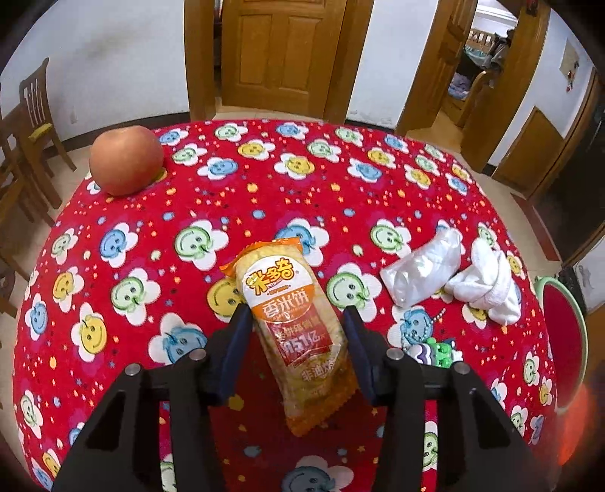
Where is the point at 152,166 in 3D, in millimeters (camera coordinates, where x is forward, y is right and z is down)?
(173, -136, -78)

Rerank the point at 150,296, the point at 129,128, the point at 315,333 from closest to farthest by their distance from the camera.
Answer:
the point at 315,333 → the point at 150,296 → the point at 129,128

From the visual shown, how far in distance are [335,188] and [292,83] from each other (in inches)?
59.26

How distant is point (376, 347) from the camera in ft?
0.262

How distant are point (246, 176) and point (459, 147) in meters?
2.444

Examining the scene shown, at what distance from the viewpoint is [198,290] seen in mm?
134

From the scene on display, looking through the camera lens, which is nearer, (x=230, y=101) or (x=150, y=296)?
(x=150, y=296)

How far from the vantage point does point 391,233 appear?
179mm

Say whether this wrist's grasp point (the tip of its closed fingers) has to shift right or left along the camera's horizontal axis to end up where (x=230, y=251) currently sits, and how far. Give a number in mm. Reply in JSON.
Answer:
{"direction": "left", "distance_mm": 46}

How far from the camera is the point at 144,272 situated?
0.438ft

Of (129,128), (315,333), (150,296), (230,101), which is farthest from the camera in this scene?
(230,101)

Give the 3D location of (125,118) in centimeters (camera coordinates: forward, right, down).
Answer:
(108.0, -121.1, -91.9)

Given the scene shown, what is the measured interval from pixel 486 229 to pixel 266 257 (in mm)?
257

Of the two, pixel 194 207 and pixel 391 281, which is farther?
pixel 194 207

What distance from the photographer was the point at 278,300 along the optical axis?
0.359ft

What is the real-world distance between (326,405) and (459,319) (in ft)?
0.401

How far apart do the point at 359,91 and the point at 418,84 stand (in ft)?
1.286

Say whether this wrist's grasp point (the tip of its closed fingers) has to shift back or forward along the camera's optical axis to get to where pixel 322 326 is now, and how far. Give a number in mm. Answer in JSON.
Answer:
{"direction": "back", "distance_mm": 25}

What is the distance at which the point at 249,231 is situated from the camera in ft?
0.539

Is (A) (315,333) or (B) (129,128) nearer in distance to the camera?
(A) (315,333)

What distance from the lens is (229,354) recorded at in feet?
0.252

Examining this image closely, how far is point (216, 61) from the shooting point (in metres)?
1.202

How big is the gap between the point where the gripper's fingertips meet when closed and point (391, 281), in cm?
6.3

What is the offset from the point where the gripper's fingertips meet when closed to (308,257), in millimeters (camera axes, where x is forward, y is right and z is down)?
(27, 6, -30)

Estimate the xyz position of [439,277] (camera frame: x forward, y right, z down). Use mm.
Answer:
(130, 90, 18)

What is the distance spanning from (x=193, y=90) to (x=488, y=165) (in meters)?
2.345

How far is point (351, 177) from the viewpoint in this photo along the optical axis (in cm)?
21.3
